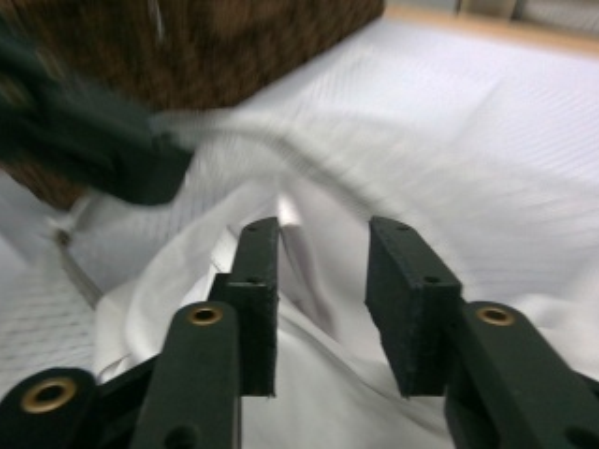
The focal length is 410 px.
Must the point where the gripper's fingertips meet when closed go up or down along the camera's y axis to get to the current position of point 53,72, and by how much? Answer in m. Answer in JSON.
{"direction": "up", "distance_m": 0.047}

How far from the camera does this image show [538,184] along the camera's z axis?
0.23 m

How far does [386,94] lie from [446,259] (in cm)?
17.0

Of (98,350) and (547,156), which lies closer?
(98,350)

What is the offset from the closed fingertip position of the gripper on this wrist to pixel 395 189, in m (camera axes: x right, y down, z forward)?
(0.050, -0.027, 0.125)

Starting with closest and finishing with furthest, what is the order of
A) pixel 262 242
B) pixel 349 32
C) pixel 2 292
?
pixel 262 242 → pixel 2 292 → pixel 349 32

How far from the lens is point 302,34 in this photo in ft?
1.12

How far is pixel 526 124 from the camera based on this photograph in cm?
27.6

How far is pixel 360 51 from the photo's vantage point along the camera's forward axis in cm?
37.3

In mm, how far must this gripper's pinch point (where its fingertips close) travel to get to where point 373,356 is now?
70

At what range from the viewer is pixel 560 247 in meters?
0.20

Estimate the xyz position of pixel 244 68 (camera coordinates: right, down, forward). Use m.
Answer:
(-0.042, -0.119, 0.308)

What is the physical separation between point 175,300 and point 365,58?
27.9 cm

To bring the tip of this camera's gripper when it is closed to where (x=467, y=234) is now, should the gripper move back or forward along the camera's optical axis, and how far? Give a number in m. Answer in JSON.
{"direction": "forward", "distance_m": 0.094}

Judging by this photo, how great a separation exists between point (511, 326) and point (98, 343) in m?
0.17

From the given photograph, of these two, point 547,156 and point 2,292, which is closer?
point 2,292

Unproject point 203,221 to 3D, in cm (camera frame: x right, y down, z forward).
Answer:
(-5.3, -0.2, 22.1)

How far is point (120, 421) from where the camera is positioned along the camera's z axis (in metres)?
0.06

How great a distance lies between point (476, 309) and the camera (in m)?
0.07

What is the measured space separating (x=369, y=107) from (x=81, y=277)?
22.3 centimetres

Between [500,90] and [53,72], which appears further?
[500,90]

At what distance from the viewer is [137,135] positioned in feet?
0.35

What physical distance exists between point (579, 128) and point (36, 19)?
320mm

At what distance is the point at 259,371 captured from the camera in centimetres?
7.8

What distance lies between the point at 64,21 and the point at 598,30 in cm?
176.9

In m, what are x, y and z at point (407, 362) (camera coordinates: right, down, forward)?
(0.020, 0.026, 0.078)

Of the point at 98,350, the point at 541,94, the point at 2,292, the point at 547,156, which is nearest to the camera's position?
the point at 98,350
